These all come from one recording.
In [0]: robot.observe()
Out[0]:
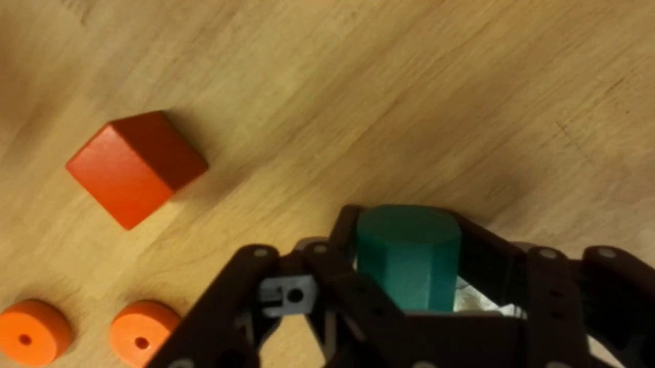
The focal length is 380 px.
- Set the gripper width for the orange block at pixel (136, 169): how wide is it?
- The orange block at pixel (136, 169): about 1.6 in.
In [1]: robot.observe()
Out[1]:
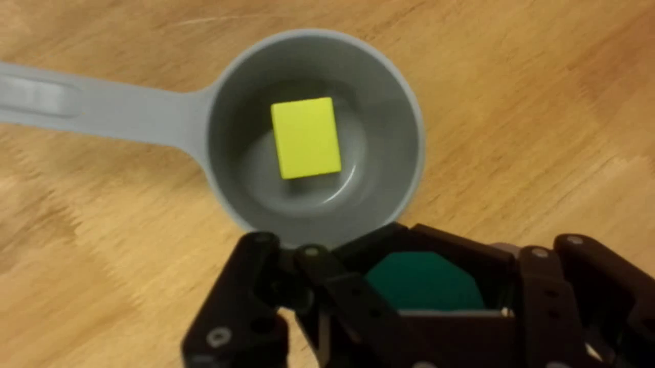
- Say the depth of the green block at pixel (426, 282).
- Estimated at 4.2 in.
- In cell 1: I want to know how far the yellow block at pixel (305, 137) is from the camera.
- Approximately 6.4 in.
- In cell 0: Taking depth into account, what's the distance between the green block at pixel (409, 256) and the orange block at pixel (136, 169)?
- The distance is about 4.0 in.
